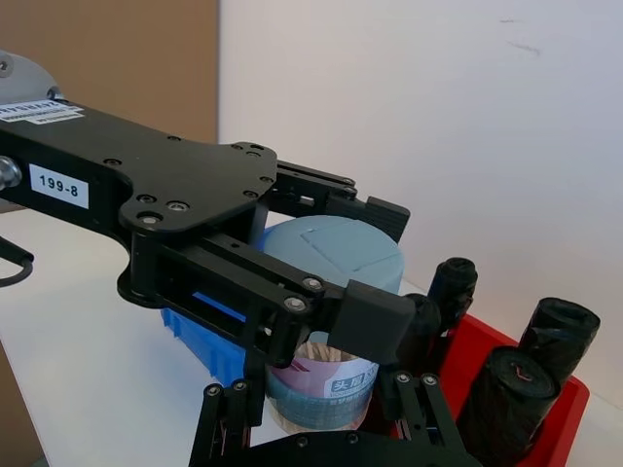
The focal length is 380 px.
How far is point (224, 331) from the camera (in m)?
0.098
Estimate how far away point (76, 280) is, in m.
0.510
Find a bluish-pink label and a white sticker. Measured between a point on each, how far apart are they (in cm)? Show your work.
Bluish-pink label: at (336, 380), depth ≈ 12.8 cm
White sticker: at (58, 181), depth ≈ 11.7 cm
Offset in the image plane ≈ 10.8 cm
Depth offset = 12.8 - 11.7 = 1.1 cm
Distance = √(offset in the image plane² + depth offset²) = √(10.8² + 1.1²) = 10.9 cm
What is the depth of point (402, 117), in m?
0.540
